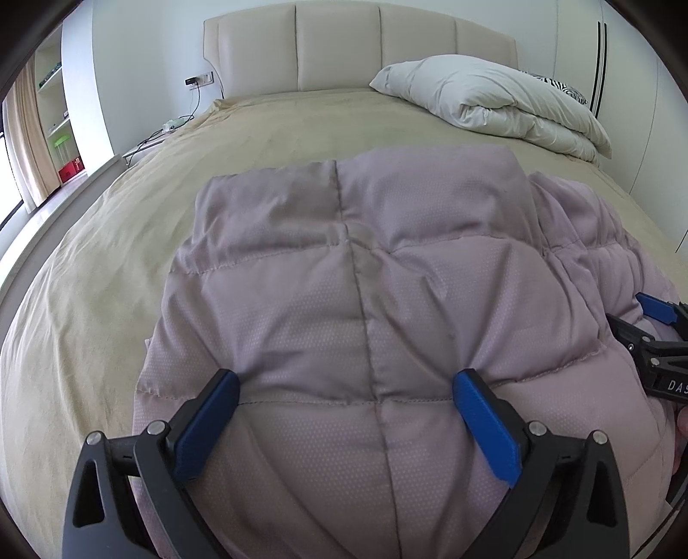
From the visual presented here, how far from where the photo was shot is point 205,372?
0.102 metres

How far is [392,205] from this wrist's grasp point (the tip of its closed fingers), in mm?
87

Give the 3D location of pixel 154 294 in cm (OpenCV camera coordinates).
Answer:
(-16.6, -0.4, 18.7)

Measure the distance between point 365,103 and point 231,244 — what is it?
38.52 inches

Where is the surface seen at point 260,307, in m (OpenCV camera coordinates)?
(-0.037, 0.004, 0.111)

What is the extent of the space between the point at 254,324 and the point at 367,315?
0.048 metres

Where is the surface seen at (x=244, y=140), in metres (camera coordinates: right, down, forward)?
(-0.217, -0.341, 0.468)

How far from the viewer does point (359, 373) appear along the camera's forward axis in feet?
0.336

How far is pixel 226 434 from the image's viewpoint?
0.088 meters

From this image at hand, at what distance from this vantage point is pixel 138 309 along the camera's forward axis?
175 mm

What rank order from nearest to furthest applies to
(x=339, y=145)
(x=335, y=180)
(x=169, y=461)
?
1. (x=169, y=461)
2. (x=335, y=180)
3. (x=339, y=145)

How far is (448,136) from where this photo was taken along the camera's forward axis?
0.499 m

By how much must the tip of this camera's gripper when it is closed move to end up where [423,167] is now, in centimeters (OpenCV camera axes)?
(4.5, -11.0, 0.2)

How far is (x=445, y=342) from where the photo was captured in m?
0.107

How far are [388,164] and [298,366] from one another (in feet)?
0.395

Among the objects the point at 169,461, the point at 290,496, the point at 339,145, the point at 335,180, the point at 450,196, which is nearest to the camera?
the point at 169,461

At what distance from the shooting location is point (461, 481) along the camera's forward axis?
76mm

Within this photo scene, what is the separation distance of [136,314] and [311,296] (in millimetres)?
173

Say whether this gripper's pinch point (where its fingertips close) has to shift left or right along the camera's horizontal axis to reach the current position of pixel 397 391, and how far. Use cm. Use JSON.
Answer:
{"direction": "right", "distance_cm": 2.2}

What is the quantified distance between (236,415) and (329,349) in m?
0.049

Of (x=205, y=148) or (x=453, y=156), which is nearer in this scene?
(x=453, y=156)

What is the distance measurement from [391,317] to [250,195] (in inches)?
4.21

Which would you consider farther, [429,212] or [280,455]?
[429,212]

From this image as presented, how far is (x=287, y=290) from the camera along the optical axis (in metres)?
0.113

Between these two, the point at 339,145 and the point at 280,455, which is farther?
the point at 339,145

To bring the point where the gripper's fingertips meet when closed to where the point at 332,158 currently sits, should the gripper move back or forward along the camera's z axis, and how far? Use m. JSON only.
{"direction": "forward", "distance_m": 0.237}

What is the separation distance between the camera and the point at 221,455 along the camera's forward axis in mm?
81
